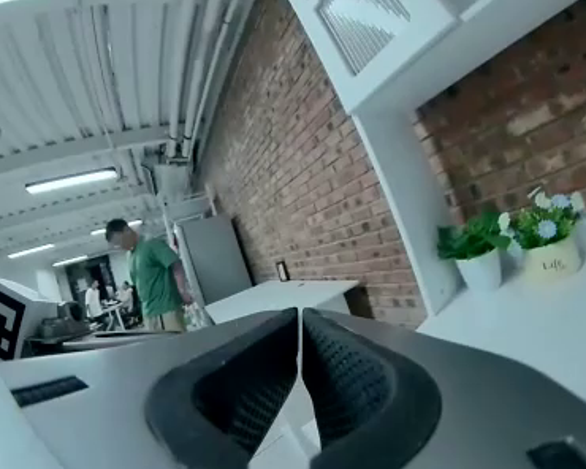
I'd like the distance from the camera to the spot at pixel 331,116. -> approx. 0.9 metres
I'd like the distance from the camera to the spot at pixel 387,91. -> approx. 0.4 metres
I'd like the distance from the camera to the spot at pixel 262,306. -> approx. 1.3 metres
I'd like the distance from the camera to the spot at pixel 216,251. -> approx. 2.3 metres
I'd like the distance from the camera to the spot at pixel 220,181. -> approx. 2.5 metres
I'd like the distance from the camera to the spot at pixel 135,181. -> approx. 3.7 metres
